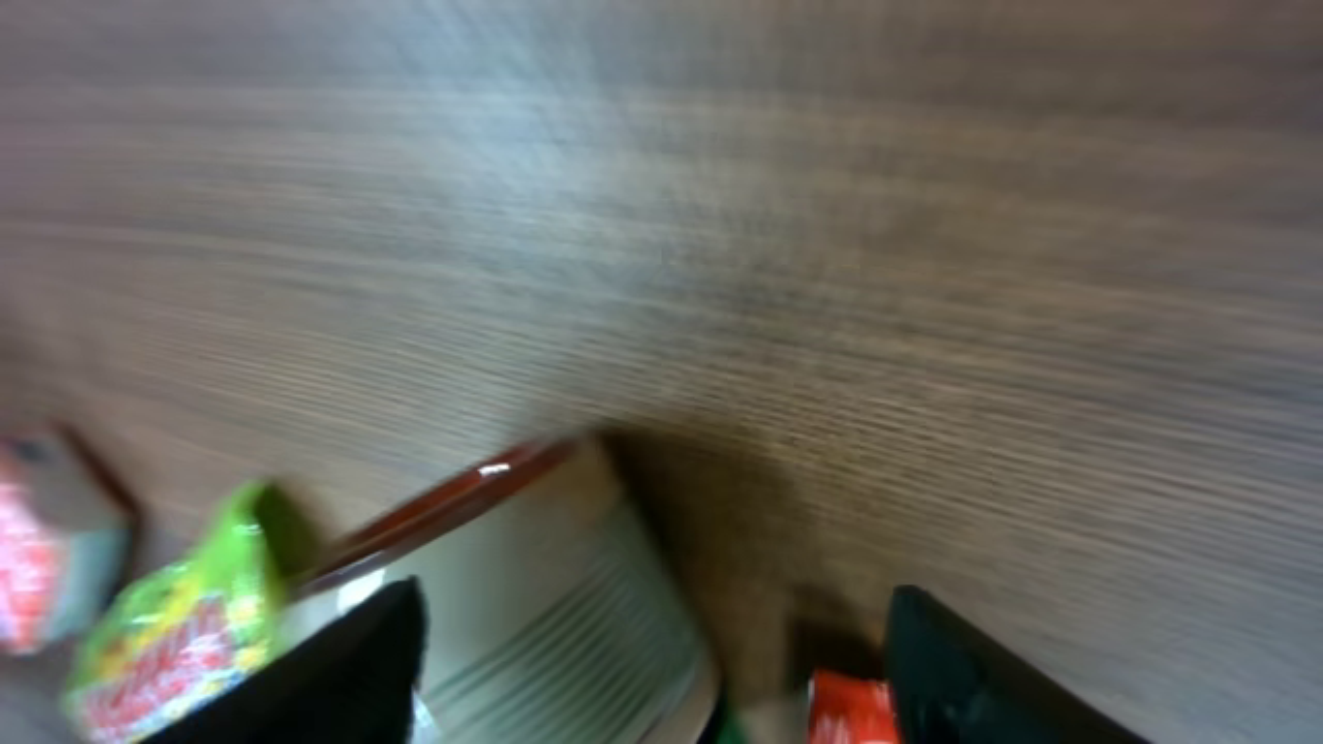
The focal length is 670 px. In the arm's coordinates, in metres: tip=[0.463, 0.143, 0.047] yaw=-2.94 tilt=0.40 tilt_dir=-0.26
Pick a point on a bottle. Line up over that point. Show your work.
Bottle: pixel (559, 618)
Going straight down, the gripper lands at: (751, 467)
Offset right in the picture ≈ -0.025 m
Offset up in the picture ≈ -0.018 m
Picture right, in the arm's axes = (cos(yaw), sin(yaw)) = (cos(-2.94), sin(-2.94)) = (-0.980, -0.200)
Picture up, in the arm's axes = (-sin(yaw), cos(yaw)) = (0.200, -0.980)
Move = offset right × picture right + offset up × picture up = -0.025 × (-0.980, -0.200) + (-0.018) × (0.200, -0.980) = (0.021, 0.023) m
New position = tip + move = (0.463, 0.143) + (0.021, 0.023) = (0.484, 0.166) m
Length of the move = √(0.021² + 0.023²) = 0.031 m
Already lined up (within 0.02 m)? 0.031 ≥ 0.02, so no
